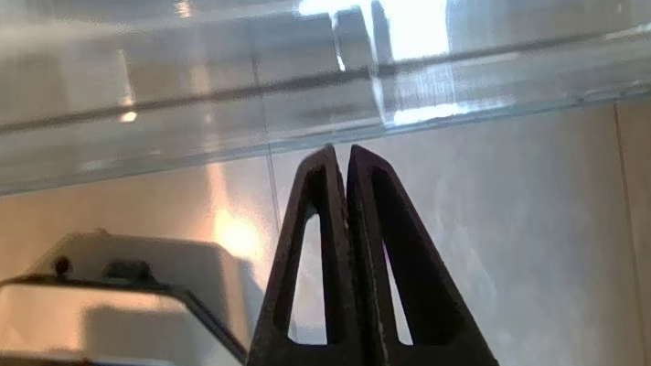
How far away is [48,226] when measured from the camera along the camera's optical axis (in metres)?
1.041

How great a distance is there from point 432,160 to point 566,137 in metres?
0.240

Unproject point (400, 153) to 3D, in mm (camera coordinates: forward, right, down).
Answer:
(1048, 127, -53)

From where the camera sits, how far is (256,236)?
1.041 metres

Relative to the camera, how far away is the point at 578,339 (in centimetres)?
107.5

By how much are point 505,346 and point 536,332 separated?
0.200 ft

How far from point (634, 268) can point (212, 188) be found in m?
0.763

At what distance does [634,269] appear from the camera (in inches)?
42.42

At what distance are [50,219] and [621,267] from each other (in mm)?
1024

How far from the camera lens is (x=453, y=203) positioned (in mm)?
1059

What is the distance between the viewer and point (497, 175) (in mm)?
1061

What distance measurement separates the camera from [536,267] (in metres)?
1.069

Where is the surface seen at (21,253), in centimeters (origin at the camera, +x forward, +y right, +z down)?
(104.0, -55.2, 12.8)

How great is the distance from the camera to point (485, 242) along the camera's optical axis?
3.489 ft

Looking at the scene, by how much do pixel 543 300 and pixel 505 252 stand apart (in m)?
0.111

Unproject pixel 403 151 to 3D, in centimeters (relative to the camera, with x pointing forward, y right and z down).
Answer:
(104.7, 13.3, -5.6)

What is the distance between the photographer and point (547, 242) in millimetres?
1069
